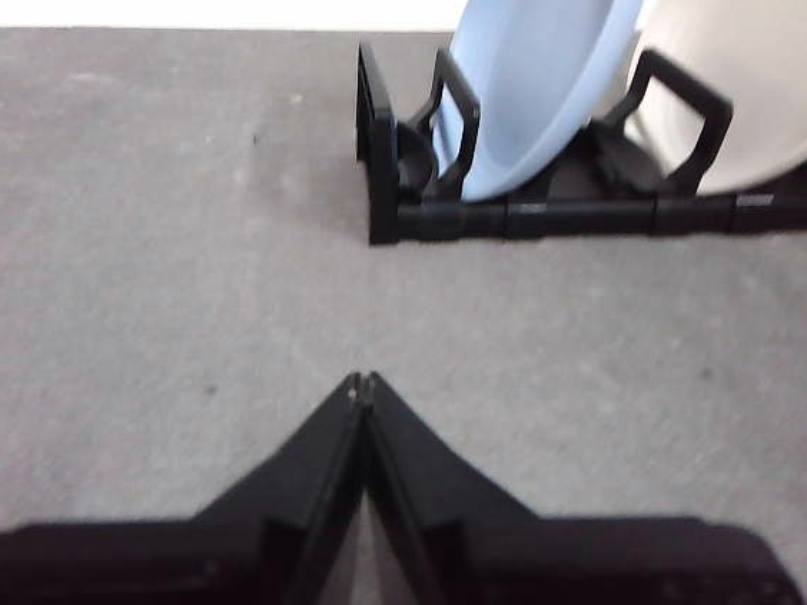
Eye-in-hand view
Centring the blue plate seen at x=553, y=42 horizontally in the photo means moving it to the left.
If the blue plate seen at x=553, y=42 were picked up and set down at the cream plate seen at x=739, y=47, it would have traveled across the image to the right.
